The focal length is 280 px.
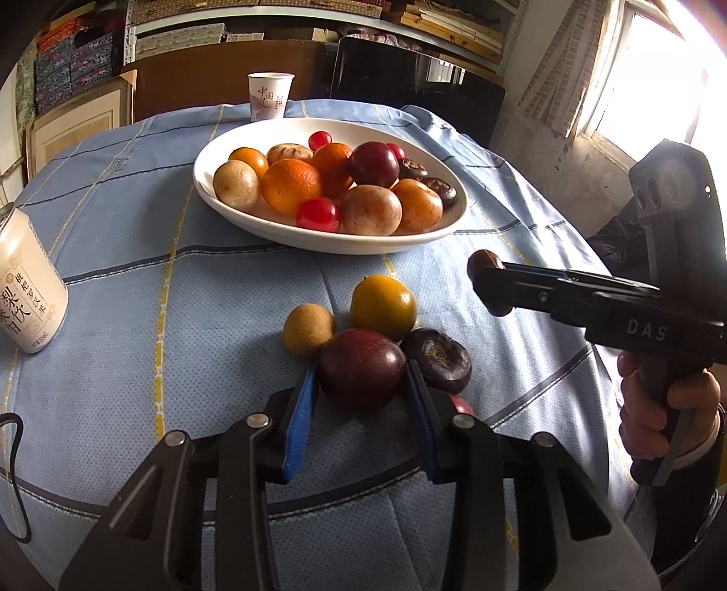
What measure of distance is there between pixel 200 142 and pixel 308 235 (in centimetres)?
29.6

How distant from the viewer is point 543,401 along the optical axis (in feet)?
0.510

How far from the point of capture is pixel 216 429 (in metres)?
0.110

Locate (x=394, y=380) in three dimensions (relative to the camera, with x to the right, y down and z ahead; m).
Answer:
(0.014, 0.033, 0.111)

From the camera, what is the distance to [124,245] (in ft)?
0.528

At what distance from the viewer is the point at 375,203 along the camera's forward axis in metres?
0.174

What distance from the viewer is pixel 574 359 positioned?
0.586 feet

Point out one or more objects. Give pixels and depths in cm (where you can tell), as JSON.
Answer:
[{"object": "red fruit", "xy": [461, 405]}, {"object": "white drink can", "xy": [27, 291]}, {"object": "water chestnut", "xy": [437, 360]}, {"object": "dark purple plum", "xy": [361, 366], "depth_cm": 10.8}, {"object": "paper cup", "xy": [271, 97], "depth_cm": 32.1}, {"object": "small tan fruit", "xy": [308, 328], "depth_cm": 13.0}]

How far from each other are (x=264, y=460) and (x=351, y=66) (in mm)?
1281

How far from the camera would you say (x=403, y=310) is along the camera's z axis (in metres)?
0.140

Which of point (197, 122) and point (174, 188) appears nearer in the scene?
point (174, 188)

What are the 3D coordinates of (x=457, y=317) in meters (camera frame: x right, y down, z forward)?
(0.069, 0.013, 0.188)

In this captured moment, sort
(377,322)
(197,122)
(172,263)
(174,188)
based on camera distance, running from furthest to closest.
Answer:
(197,122) > (174,188) > (172,263) > (377,322)

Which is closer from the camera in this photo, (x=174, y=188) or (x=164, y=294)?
(x=164, y=294)

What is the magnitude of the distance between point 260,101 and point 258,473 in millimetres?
448

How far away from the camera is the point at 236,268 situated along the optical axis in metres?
0.172

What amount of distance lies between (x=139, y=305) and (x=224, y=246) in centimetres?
7.5

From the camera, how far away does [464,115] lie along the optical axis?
3.823 ft
